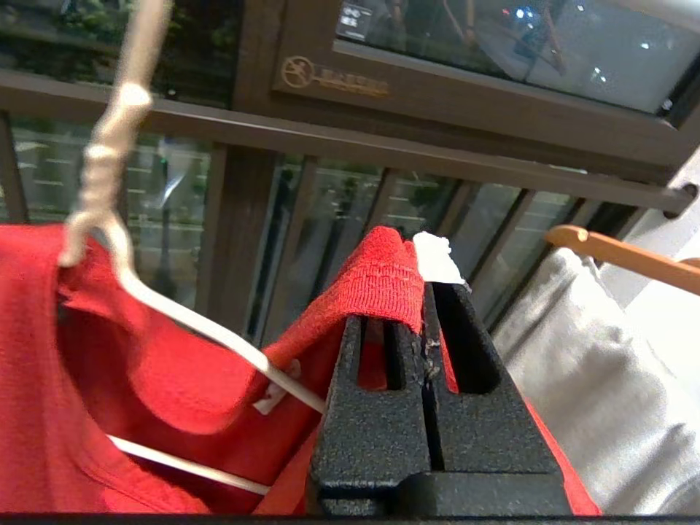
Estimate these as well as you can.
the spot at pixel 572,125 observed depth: 764 mm
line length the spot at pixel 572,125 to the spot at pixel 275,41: 493 mm
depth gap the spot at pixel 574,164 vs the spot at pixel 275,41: 226 mm
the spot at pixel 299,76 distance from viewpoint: 632 mm
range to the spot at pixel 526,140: 768 mm
